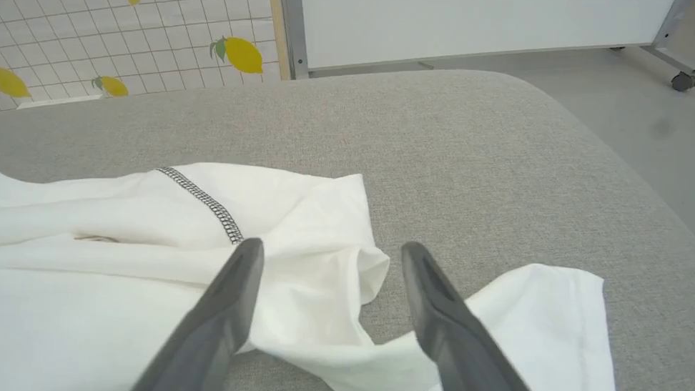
Prompt: Give the depth of pixel column 599, row 88 relative to the camera.
Response: 116.7 cm

Prompt: Find the wheeled white board. Give the pixel, then the depth in cm. Answer NOT_FOUND if you can't see it.
Response: column 469, row 12, 107.0 cm

